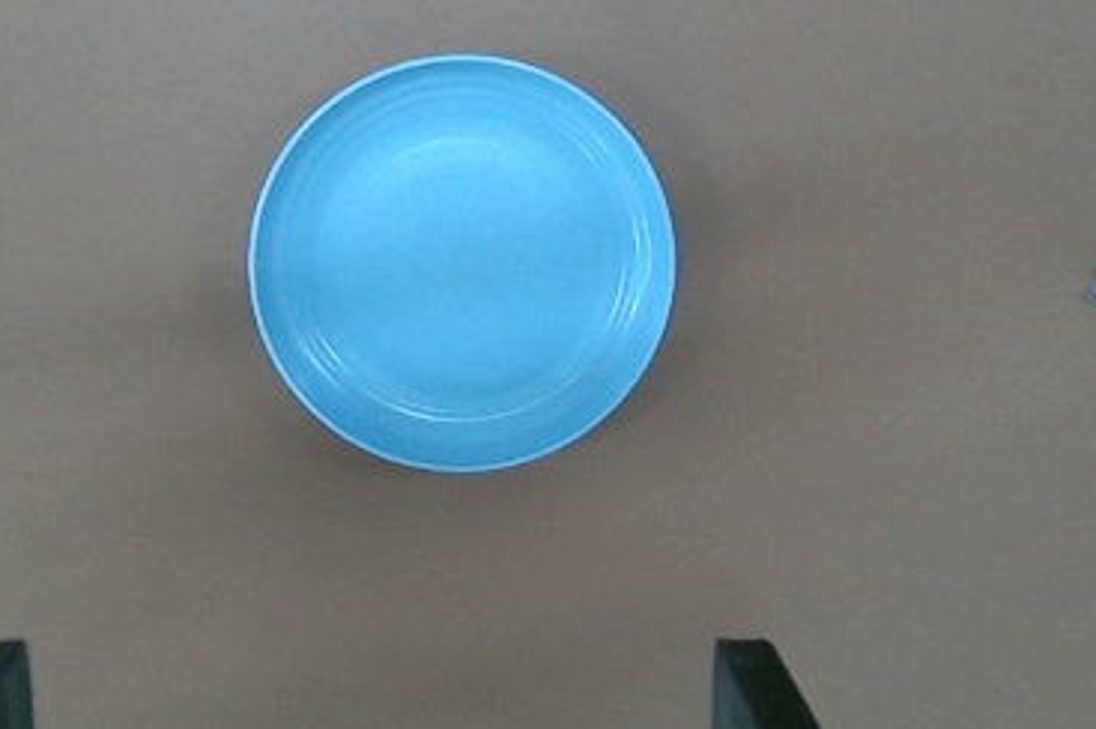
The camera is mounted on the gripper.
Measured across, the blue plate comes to 19.6cm.
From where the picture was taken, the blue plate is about 55.6cm away.
